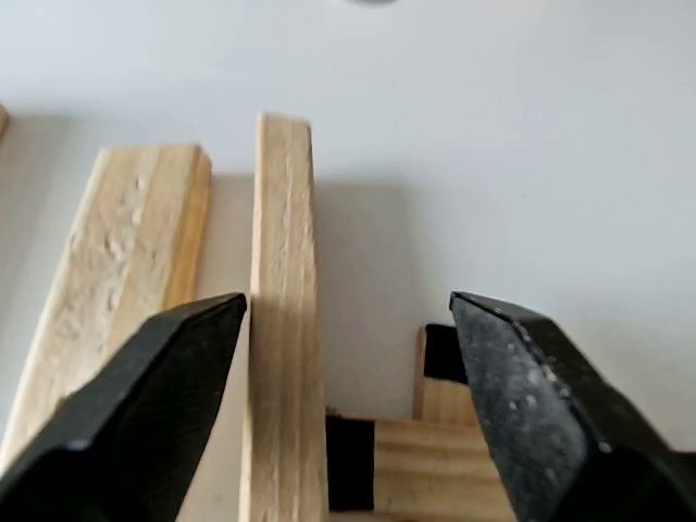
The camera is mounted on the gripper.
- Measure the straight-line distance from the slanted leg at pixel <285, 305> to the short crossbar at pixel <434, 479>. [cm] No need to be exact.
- about 7 cm
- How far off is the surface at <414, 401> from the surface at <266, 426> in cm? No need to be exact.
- about 6 cm
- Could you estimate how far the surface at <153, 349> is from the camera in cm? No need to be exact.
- about 6 cm
